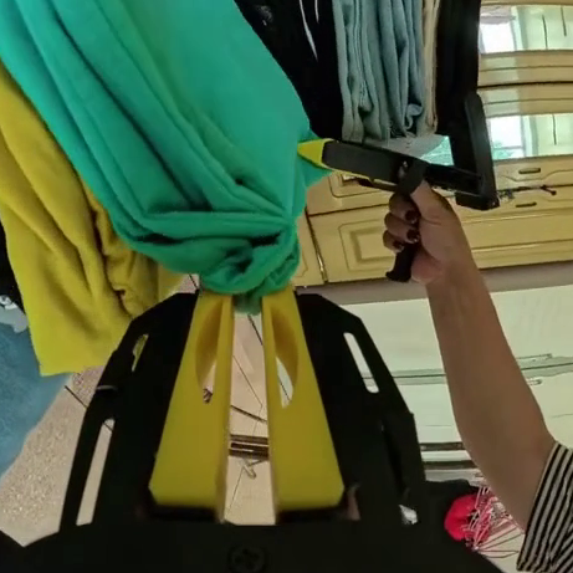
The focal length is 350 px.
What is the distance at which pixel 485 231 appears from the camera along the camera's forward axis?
133.8cm

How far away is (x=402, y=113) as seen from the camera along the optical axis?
1.317ft

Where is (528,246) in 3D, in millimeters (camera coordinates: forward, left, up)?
(1312, -1051, 174)

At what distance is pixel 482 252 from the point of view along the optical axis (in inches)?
55.16

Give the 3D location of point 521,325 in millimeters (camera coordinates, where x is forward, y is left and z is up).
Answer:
(1496, -1152, -177)

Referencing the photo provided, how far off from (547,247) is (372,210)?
31.66 inches

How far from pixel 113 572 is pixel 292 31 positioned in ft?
1.50

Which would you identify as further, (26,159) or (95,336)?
(95,336)

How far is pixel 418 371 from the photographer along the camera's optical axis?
1931 millimetres

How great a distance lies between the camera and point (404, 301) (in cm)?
159.6

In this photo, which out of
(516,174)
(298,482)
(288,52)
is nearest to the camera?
(298,482)

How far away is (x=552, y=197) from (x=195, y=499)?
5.204ft

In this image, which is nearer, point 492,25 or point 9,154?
point 9,154

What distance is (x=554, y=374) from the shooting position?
1.57 metres

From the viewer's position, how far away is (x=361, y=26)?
339 millimetres

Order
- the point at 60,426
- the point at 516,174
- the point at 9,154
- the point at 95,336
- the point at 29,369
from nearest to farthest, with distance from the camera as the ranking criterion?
the point at 9,154 < the point at 95,336 < the point at 29,369 < the point at 60,426 < the point at 516,174

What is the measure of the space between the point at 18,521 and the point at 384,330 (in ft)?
5.58

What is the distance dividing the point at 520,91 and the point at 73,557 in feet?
4.85

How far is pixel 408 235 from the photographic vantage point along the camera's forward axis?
30.1 cm

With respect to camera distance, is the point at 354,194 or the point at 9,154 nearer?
the point at 9,154

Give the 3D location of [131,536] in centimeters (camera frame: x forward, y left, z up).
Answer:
(4.6, 2.5, -4.2)

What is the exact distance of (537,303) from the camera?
4.601 feet

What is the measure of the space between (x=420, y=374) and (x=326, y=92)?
1878 millimetres
